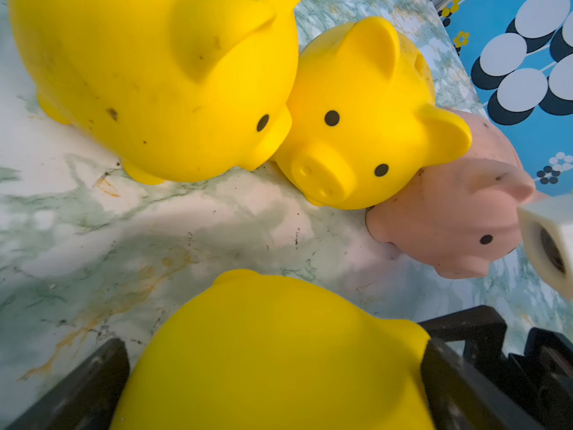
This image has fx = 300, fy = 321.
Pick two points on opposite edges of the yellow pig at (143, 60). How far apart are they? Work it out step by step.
Real size ≈ 10.0 cm
Edges: (23, 60), (297, 60)
Size in the image = 297 - 23 = 274 px
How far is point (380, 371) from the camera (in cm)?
7.9
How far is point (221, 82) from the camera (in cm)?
10.0
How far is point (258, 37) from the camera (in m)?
0.100
